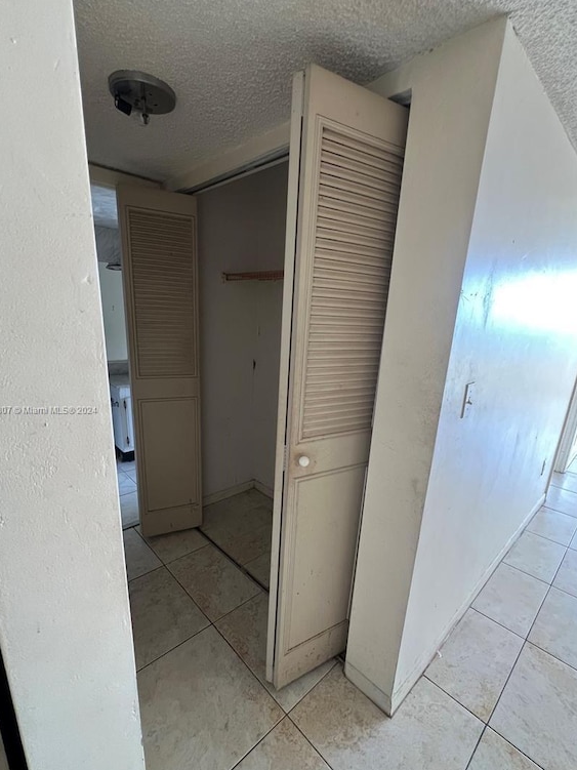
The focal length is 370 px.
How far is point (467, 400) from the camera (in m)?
1.238
